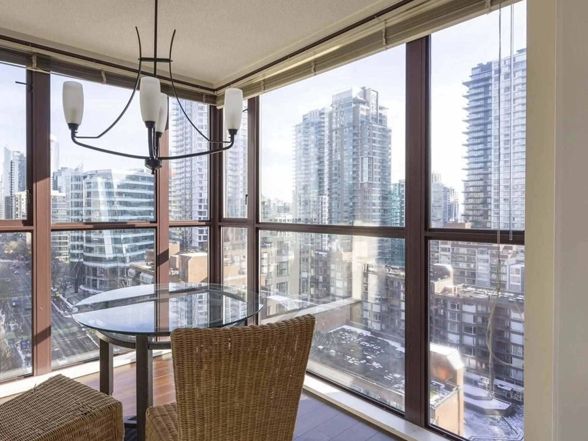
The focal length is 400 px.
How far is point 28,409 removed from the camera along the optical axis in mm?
1531

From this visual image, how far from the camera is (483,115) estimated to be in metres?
2.13

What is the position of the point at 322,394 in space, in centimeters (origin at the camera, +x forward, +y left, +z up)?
(278, -17, -116)

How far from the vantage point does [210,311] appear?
2.02m

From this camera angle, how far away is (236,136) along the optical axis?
3680 mm

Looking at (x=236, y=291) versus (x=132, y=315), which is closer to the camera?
(x=132, y=315)

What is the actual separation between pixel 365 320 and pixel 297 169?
1212 millimetres

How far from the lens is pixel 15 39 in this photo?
2487 millimetres

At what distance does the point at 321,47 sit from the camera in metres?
2.72

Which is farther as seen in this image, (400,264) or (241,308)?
(400,264)

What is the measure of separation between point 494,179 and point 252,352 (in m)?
1.52

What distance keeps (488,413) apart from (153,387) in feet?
6.38

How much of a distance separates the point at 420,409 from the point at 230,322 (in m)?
1.29

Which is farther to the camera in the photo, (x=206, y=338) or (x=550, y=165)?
(x=550, y=165)

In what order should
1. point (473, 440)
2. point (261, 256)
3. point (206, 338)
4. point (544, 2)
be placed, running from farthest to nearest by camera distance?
point (261, 256), point (473, 440), point (544, 2), point (206, 338)

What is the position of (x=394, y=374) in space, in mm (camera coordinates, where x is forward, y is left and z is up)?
(2550, -592, -933)

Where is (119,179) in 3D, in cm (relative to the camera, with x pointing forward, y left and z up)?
(317, 144, 33)

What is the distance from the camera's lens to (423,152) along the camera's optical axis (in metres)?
2.33

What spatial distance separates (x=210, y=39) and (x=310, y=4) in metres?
0.77

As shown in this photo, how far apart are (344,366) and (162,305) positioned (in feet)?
4.54

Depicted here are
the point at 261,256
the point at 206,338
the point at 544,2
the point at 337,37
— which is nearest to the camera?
the point at 206,338

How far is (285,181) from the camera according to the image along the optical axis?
10.6 feet

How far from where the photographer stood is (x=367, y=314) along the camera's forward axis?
2.68 meters
